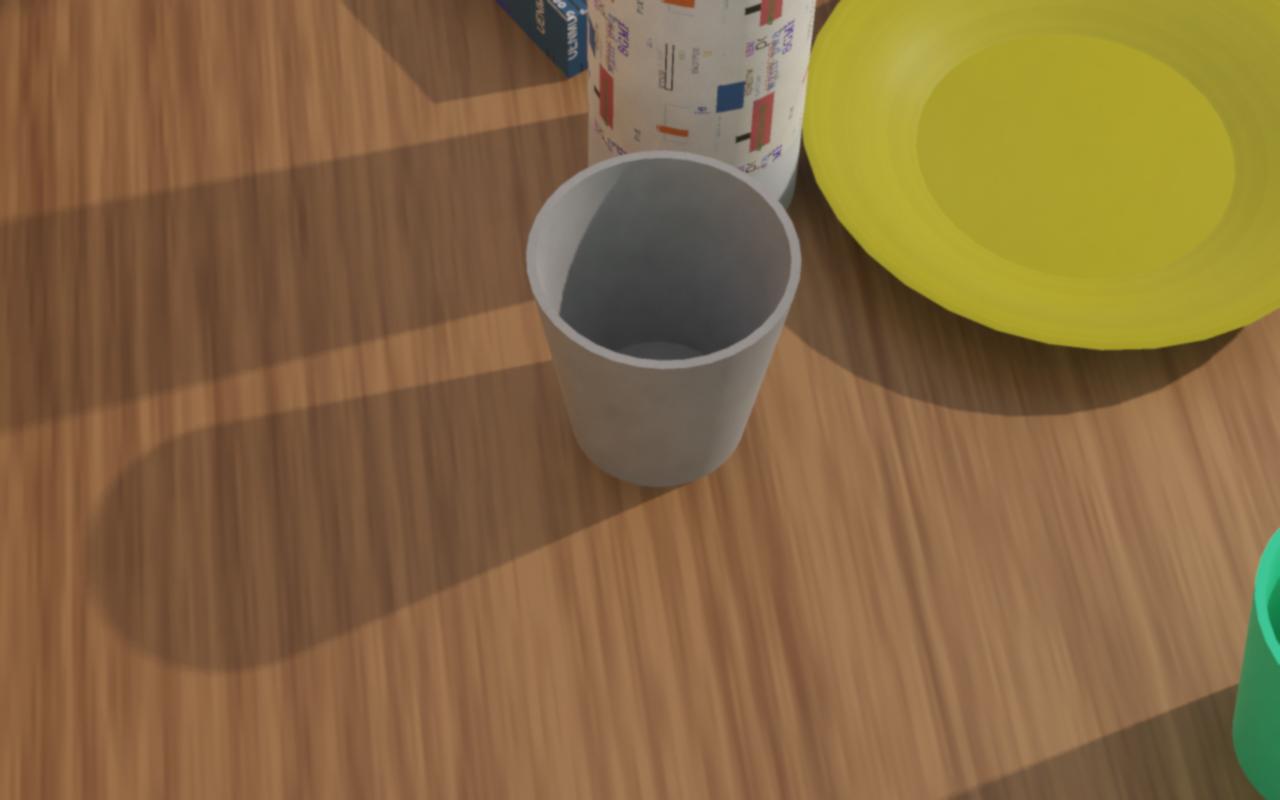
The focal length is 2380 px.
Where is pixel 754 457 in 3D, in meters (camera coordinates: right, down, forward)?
(0.039, 0.019, 0.802)

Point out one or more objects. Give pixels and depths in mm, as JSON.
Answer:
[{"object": "plate", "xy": [1059, 159], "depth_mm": 873}]

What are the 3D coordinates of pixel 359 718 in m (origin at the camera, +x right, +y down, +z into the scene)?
(-0.088, 0.100, 0.745)

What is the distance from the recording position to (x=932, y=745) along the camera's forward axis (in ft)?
2.44

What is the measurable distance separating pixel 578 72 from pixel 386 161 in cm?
8.2

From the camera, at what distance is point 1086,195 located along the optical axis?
2.833ft

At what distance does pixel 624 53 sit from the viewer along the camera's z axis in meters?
0.78

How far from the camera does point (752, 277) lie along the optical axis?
77.8 centimetres

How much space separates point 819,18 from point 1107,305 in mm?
172

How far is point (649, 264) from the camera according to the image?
796 millimetres

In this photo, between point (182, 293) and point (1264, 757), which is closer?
point (1264, 757)

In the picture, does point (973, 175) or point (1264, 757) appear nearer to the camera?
point (1264, 757)

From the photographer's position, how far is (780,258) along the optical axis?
75.3cm

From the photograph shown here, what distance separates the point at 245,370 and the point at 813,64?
0.773ft

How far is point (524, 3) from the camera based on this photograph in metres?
0.90

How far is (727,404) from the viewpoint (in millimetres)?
753

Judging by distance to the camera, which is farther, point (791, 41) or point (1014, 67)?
point (1014, 67)

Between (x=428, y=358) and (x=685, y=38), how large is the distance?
149 millimetres
